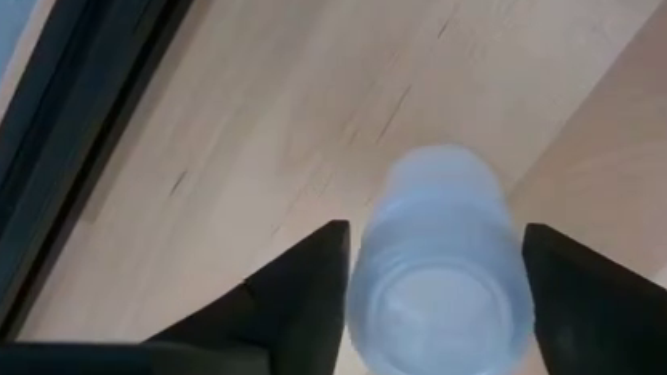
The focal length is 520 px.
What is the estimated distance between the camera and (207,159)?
0.148 m

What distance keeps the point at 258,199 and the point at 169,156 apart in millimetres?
28

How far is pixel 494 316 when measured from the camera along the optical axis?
0.088 m

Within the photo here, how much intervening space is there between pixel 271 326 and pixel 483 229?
0.149ft

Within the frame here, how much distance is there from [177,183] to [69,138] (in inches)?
1.14

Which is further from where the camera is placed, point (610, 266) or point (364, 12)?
point (364, 12)

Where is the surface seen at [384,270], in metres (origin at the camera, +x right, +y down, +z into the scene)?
(0.009, 0.014, 0.090)

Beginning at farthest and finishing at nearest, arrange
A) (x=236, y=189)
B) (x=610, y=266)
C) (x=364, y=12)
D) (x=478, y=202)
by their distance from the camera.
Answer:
(x=236, y=189) > (x=364, y=12) > (x=478, y=202) > (x=610, y=266)

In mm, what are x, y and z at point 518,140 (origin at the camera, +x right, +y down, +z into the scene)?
(48, -12, 129)

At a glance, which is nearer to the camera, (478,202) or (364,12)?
(478,202)

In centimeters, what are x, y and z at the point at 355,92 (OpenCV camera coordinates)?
(0.6, -2.5, 13.4)

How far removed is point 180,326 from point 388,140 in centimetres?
8.1

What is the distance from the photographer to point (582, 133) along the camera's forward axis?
0.125m

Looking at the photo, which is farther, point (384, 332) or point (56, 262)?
point (56, 262)

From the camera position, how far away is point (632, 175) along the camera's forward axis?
0.411 feet

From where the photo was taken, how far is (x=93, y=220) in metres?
0.161

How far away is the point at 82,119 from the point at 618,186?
0.459 feet

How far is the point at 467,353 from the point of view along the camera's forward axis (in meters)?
0.089

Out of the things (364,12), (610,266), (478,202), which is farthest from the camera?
(364,12)

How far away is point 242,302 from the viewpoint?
0.073 m

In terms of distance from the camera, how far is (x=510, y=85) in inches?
4.92

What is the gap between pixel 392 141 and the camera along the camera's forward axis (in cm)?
13.6

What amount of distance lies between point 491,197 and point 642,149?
0.142 ft
